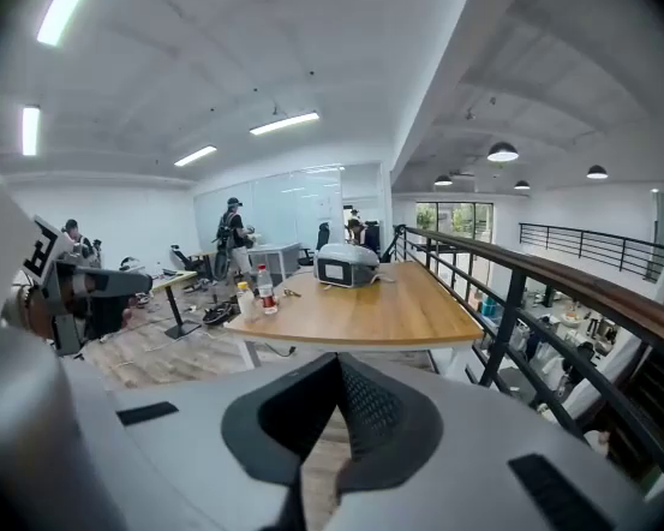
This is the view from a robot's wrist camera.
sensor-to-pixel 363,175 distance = 4.39 m
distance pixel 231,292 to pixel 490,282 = 8.42 m
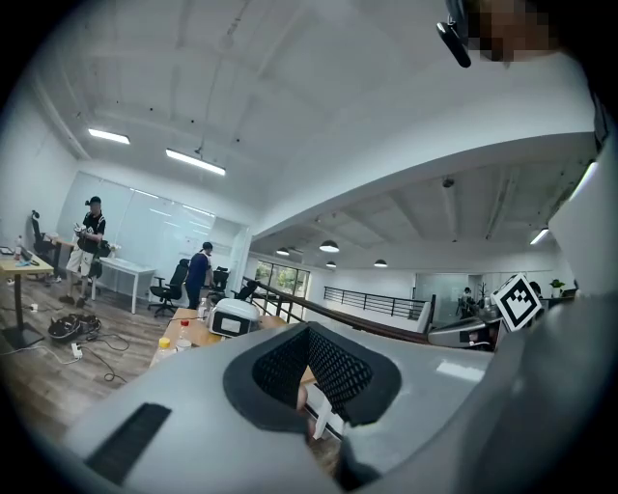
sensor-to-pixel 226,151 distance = 2.63 m
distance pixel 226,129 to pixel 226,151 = 0.50 m
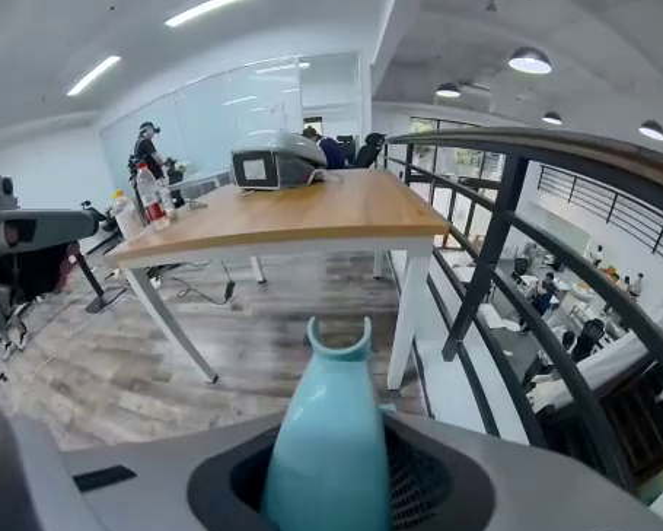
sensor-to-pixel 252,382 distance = 0.96 m
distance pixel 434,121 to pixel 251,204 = 6.87 m
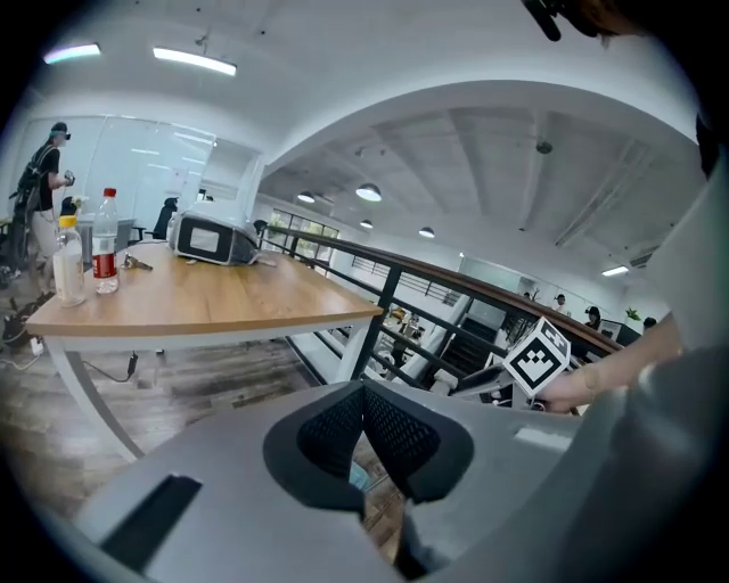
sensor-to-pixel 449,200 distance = 4.86 m
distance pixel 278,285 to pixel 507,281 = 6.98 m
